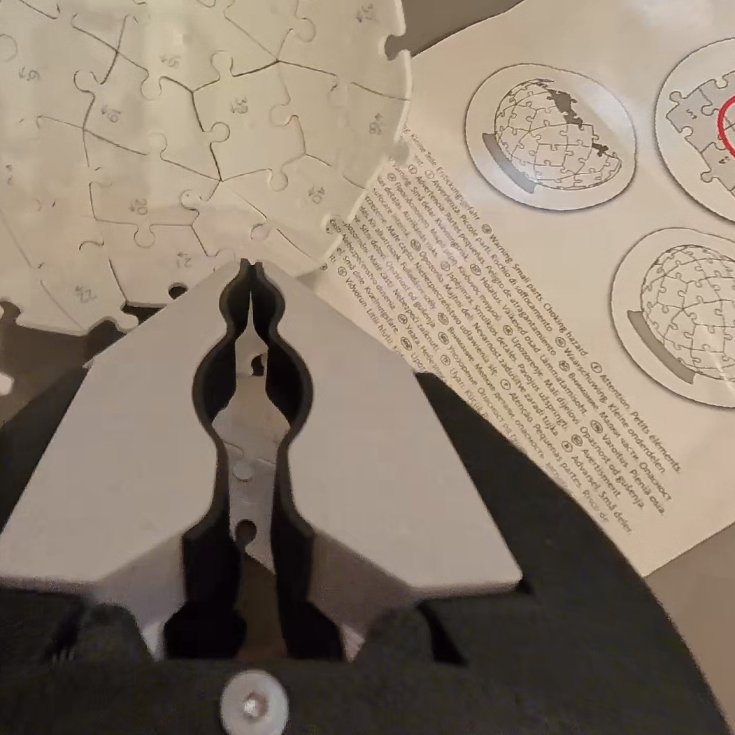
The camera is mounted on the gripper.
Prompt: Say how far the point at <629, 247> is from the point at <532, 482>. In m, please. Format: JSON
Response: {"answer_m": 0.112}

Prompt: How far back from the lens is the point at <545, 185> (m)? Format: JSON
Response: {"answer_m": 0.172}

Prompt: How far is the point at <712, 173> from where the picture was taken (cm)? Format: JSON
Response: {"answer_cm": 18.2}

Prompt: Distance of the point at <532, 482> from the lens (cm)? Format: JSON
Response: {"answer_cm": 8.4}

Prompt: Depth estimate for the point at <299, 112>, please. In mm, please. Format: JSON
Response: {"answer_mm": 132}

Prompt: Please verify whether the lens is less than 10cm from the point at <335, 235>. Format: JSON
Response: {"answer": false}

